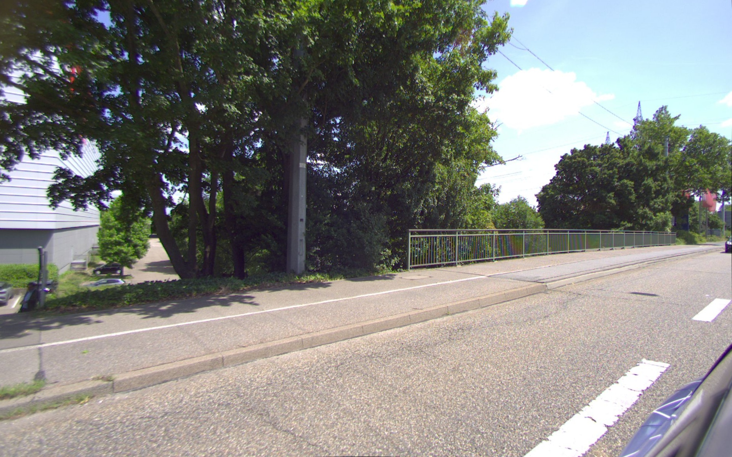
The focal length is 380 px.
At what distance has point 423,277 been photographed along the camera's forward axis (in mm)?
9965

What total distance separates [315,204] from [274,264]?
6.94ft

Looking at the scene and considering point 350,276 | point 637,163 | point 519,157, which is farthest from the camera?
point 637,163

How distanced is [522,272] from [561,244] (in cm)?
916

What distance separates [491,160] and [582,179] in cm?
3152

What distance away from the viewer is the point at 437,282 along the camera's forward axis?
9203mm

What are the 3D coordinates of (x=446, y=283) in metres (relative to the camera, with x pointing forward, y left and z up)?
(9.01, -2.03, -1.35)

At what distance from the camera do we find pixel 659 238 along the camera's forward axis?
31.5 meters

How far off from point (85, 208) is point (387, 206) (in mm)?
9371

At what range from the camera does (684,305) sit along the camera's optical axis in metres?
7.27

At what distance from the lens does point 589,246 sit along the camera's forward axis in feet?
69.0

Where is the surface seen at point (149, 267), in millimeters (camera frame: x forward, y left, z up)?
(62204, 34832, -6867)

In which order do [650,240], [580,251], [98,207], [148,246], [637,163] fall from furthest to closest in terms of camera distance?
[148,246] > [637,163] > [650,240] > [580,251] > [98,207]

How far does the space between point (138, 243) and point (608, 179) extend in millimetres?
56782

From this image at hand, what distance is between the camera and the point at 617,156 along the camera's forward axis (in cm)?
3998

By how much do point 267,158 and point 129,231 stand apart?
8.07 m

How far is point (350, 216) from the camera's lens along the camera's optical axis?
39.6ft

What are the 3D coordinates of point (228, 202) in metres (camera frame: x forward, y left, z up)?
(8.75, 3.07, 0.47)

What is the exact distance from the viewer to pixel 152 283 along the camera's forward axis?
791 centimetres

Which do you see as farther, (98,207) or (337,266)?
(98,207)

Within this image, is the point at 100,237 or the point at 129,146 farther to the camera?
the point at 100,237

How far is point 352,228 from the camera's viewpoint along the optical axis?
10504mm
